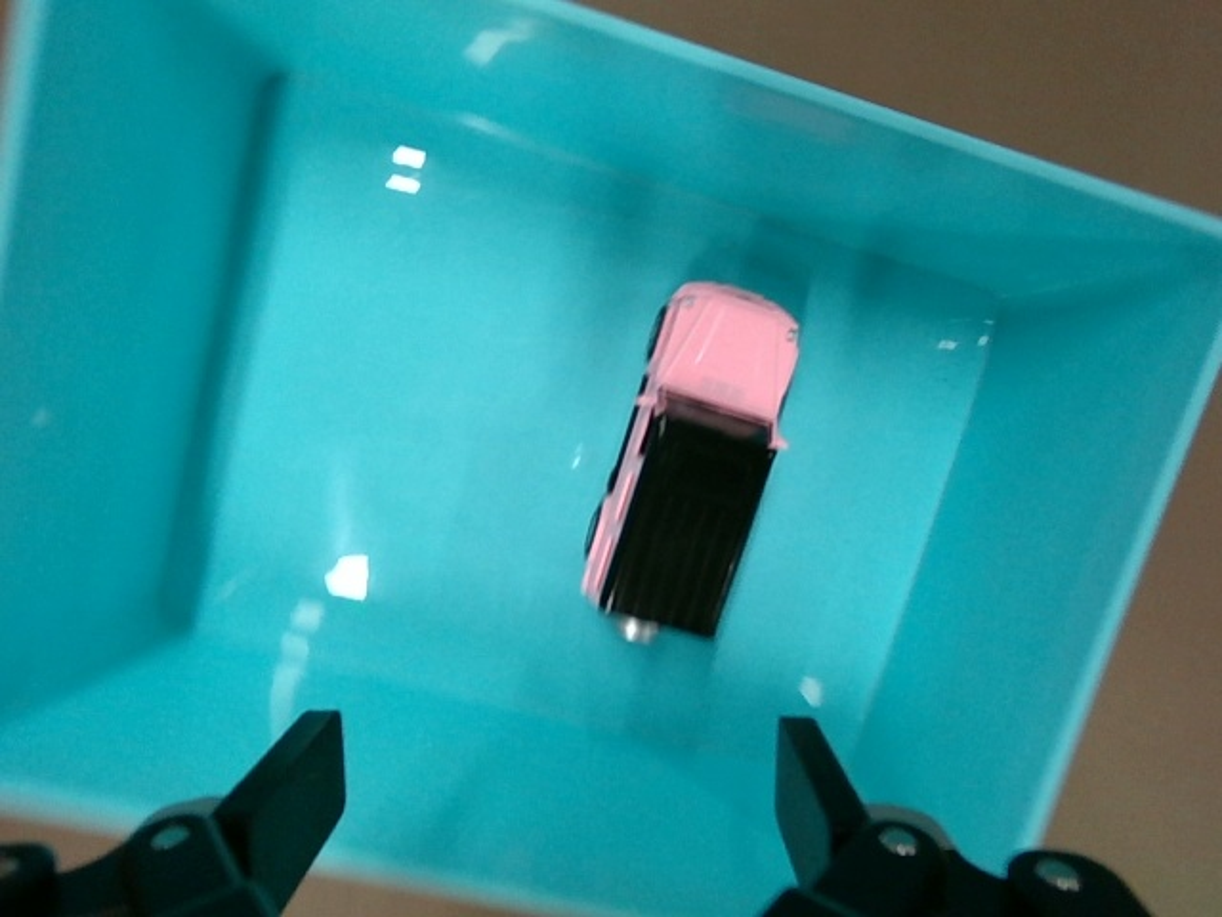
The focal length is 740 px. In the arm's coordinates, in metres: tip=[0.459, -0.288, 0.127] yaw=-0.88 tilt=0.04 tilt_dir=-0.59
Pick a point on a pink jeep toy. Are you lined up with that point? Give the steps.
Pink jeep toy: at (692, 469)
Going straight down, the gripper lands at: (573, 582)
Error right in the image ~ 0.041 m
Error up in the image ~ 0.048 m
Image right, in the arm's axes = (cos(yaw), sin(yaw)) = (cos(-0.88), sin(-0.88)) = (0.637, -0.771)
Image up, in the arm's axes = (-sin(yaw), cos(yaw)) = (0.771, 0.637)
Move = error right * image right + error up * image up = 0.041 * (0.637, -0.771) + 0.048 * (0.771, 0.637) = (0.063, -0.001) m
Target = tip + move = (0.459, -0.288) + (0.063, -0.001) = (0.522, -0.289) m
Distance to move = sqrt(0.063**2 + (-0.001)**2) = 0.063 m
Lined up (within 0.02 m)? 0.063 >= 0.02, so no
